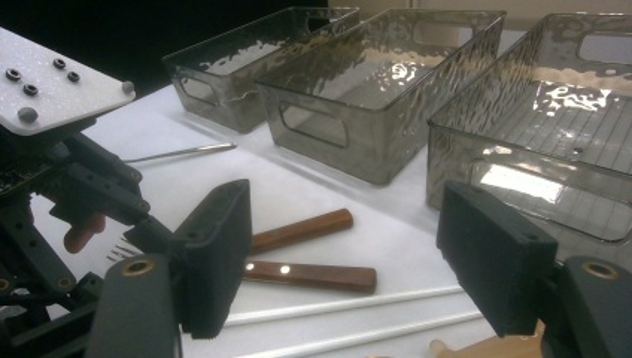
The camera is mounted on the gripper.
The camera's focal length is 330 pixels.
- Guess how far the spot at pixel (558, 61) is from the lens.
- Estimated at 36.0 cm.
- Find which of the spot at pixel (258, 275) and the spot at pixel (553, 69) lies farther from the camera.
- The spot at pixel (553, 69), by depth.
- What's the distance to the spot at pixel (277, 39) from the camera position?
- Around 57.3 cm.
